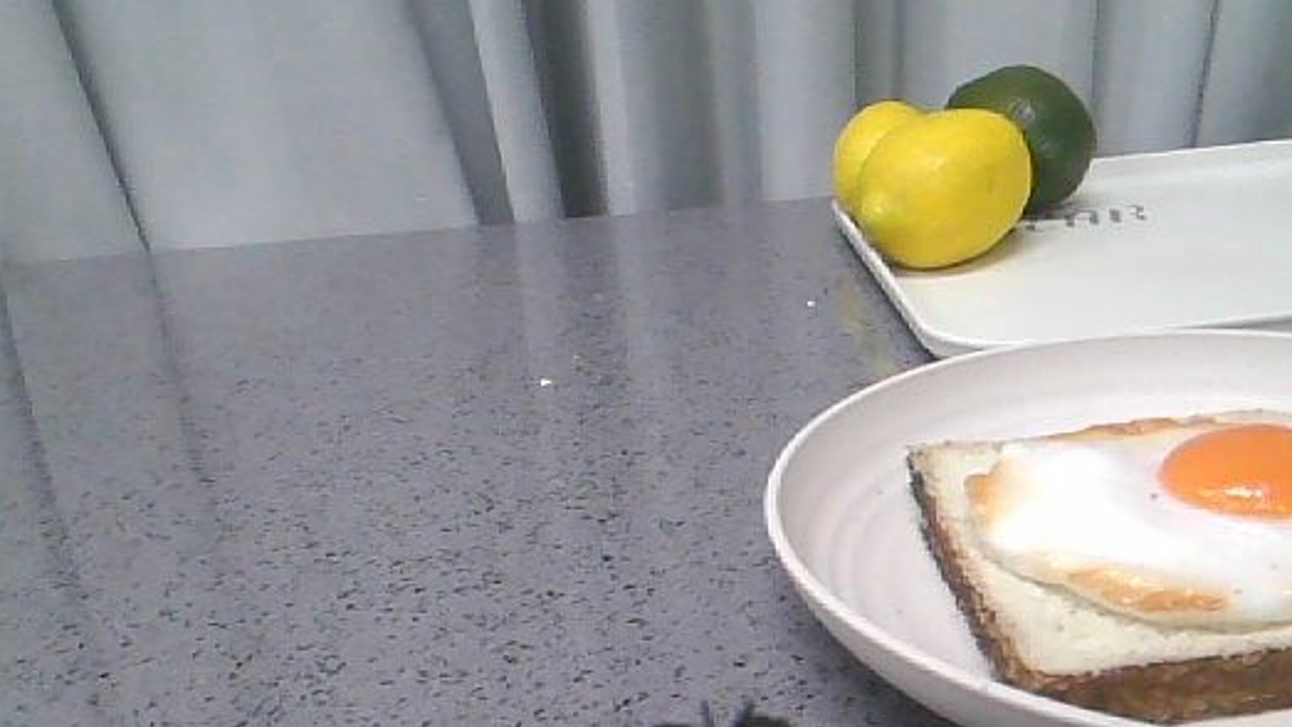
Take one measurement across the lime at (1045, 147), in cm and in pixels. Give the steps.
Physical size ≈ 6.9 cm
Endpoints: (990, 72), (1076, 190)
Size in pixels = sqrt((1076 - 990)^2 + (190 - 72)^2) = 146 px
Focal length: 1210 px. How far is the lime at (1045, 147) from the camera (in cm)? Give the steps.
Distance from the camera = focal length * physical size / size in pixels = 1210 * 6.9 / 146 = 57.2 cm
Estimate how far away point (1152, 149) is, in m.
0.68
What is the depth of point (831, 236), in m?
0.60
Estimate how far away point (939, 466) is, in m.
0.30
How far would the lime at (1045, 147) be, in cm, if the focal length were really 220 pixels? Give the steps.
Distance from the camera = focal length * physical size / size in pixels = 220 * 6.9 / 146 = 10.4 cm
